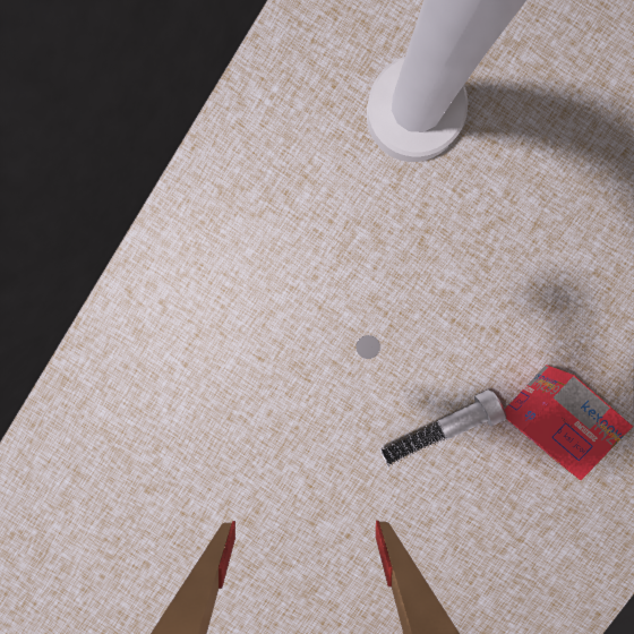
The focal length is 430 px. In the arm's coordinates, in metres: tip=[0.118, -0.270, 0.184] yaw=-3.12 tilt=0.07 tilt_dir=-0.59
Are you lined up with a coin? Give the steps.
Coin: at (367, 347)
Going straight down, the gripper lands at: (322, 376)
Gap right in the image ≈ 0.044 m
Gap up in the image ≈ 0.030 m
Image right, in the arm's axes = (cos(yaw), sin(yaw)) = (cos(-3.12), sin(-3.12)) = (-1.000, -0.022)
Image up, in the arm's axes = (-sin(yaw), cos(yaw)) = (0.022, -1.000)
Move = gap right × image right + gap up × image up = 0.044 × (-1.000, -0.022) + 0.030 × (0.022, -1.000) = (-0.043, -0.031) m
New position = tip + move = (0.118, -0.270) + (-0.043, -0.031) = (0.075, -0.301) m
Length of the move = √((-0.043)² + (-0.031)²) = 0.053 m
Lined up (within 0.02 m)? 0.053 ≥ 0.02, so no
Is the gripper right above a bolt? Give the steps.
Bolt: at (448, 427)
Going straight down, the gripper lands at: (322, 376)
Gap right in the image ≈ 0.119 m
Gap up in the image ≈ -0.042 m
Image right, in the arm's axes = (cos(yaw), sin(yaw)) = (cos(-3.12), sin(-3.12)) = (-1.000, -0.022)
Image up, in the arm's axes = (-sin(yaw), cos(yaw)) = (0.022, -1.000)
Move = gap right × image right + gap up × image up = 0.119 × (-1.000, -0.022) + (-0.042) × (0.022, -1.000) = (-0.120, 0.039) m
New position = tip + move = (0.118, -0.270) + (-0.120, 0.039) = (-0.002, -0.231) m
Length of the move = √((-0.120)² + 0.039²) = 0.126 m
Lined up (within 0.02 m)? 0.126 ≥ 0.02, so no
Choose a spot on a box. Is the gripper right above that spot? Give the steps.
Box: at (566, 420)
Going straight down, the gripper lands at: (322, 376)
Gap right in the image ≈ 0.211 m
Gap up in the image ≈ -0.026 m
Image right, in the arm's axes = (cos(yaw), sin(yaw)) = (cos(-3.12), sin(-3.12)) = (-1.000, -0.022)
Image up, in the arm's axes = (-sin(yaw), cos(yaw)) = (0.022, -1.000)
Move = gap right × image right + gap up × image up = 0.211 × (-1.000, -0.022) + (-0.026) × (0.022, -1.000) = (-0.212, 0.021) m
New position = tip + move = (0.118, -0.270) + (-0.212, 0.021) = (-0.094, -0.249) m
Length of the move = √((-0.212)² + 0.021²) = 0.213 m
Lined up (within 0.02 m)? 0.213 ≥ 0.02, so no
